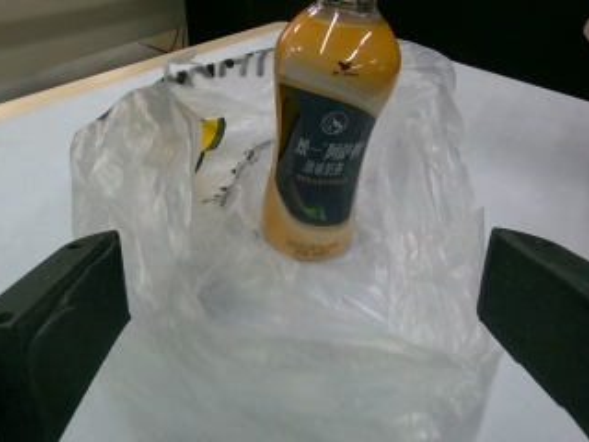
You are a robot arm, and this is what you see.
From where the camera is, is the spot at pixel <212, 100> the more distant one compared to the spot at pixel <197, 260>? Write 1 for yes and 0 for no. 1
